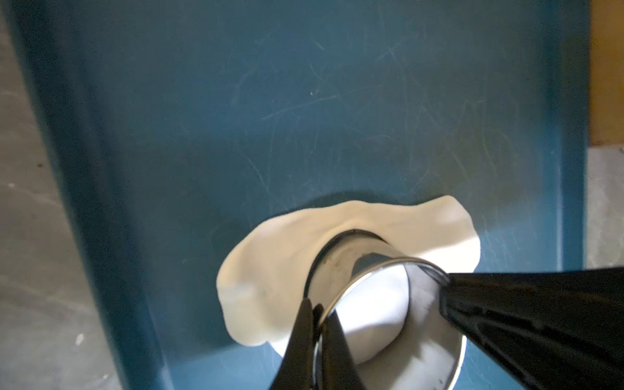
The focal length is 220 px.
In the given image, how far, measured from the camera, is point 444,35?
11.9cm

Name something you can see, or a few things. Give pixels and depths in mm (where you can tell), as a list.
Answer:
- dough sheet (269,256): 115 mm
- steel ring (351,260)
- blue mat (303,101): 109 mm

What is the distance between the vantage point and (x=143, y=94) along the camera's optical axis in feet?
0.302

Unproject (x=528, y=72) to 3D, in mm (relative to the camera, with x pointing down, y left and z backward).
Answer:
(-67, -132, -134)

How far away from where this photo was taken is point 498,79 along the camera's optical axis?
13.0 centimetres

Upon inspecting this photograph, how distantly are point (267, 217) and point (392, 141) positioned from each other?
79 mm

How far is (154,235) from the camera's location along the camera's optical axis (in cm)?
10.1

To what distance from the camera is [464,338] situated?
0.343 feet

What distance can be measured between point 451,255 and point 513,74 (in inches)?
4.35

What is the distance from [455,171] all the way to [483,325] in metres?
0.078

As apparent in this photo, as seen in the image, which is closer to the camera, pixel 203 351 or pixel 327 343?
pixel 327 343

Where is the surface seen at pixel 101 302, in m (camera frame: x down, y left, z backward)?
(0.047, 0.093, -0.095)

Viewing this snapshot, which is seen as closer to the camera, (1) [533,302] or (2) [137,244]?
(1) [533,302]

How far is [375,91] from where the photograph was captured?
117 millimetres

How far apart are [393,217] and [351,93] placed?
70 millimetres

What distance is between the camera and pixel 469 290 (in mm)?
93

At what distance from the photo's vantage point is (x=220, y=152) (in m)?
0.102

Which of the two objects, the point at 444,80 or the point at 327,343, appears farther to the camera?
the point at 444,80
